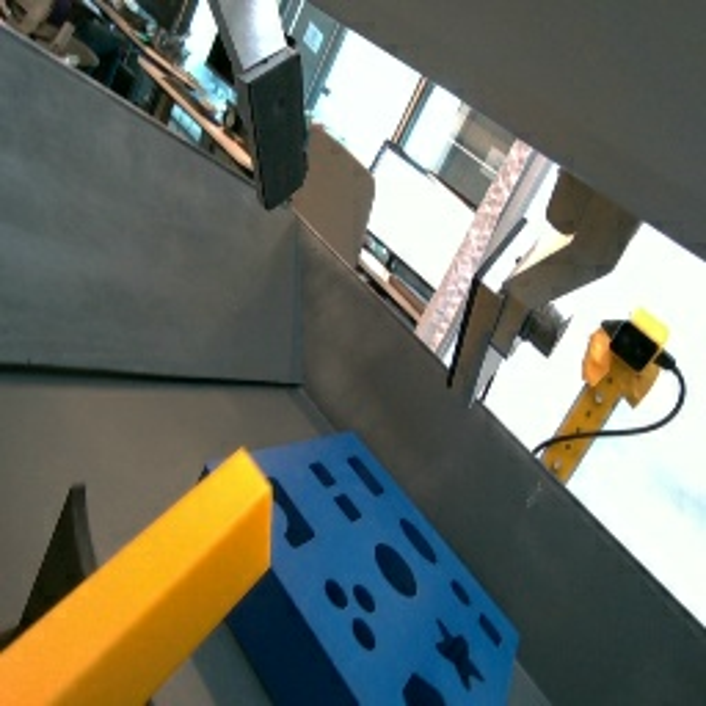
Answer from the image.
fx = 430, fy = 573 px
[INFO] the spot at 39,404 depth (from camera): 31.6cm
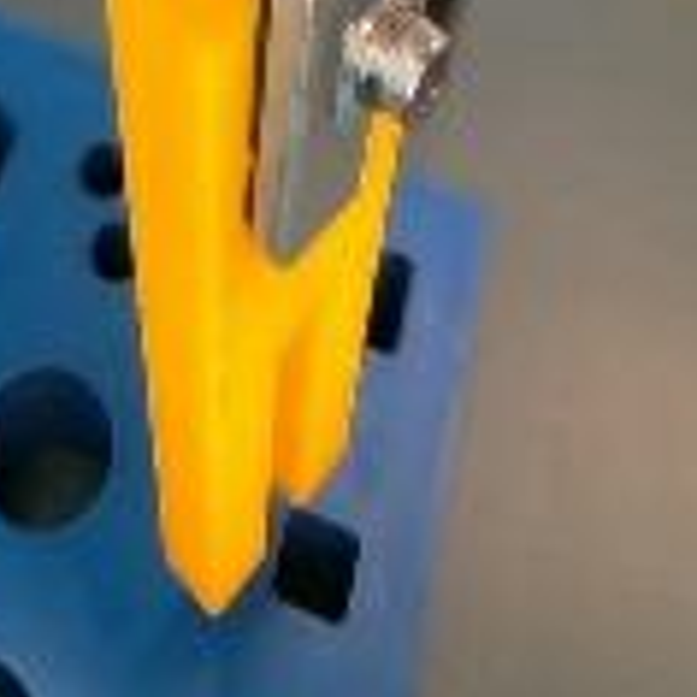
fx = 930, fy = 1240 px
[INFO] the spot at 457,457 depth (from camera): 36.2cm
